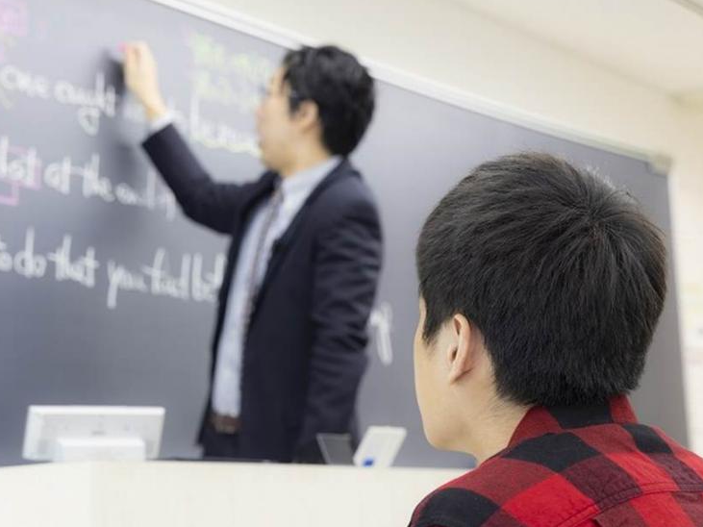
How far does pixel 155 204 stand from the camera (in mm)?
2556

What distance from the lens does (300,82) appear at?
2.49 meters

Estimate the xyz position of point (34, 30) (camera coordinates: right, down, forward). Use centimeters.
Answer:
(-65, -47, 237)

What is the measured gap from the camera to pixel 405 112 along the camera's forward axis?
3209 millimetres

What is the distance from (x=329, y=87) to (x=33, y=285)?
29.0 inches

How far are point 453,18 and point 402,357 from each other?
1292 mm

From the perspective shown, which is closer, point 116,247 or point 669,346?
point 116,247

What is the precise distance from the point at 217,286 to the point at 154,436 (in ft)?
2.28

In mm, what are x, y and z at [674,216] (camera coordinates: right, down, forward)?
(1166, -168, 4311)

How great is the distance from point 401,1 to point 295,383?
1.69 m

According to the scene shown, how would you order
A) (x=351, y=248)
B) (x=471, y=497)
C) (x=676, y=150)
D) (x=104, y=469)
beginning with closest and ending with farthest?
(x=471, y=497) → (x=104, y=469) → (x=351, y=248) → (x=676, y=150)

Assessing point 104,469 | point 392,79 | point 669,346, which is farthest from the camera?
point 669,346

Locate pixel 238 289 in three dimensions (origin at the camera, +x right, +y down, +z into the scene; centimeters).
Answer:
(-24, 6, 246)

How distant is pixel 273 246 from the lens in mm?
2392

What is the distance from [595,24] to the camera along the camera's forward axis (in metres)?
3.98

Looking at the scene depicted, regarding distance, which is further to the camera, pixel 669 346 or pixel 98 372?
pixel 669 346

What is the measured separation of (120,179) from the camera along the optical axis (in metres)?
2.49

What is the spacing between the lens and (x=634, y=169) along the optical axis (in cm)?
379

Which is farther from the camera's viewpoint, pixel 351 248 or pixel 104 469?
pixel 351 248

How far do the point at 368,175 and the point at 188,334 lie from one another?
0.77 metres

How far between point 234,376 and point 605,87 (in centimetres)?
245

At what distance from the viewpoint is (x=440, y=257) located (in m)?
1.00

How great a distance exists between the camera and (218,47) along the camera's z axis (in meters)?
2.76
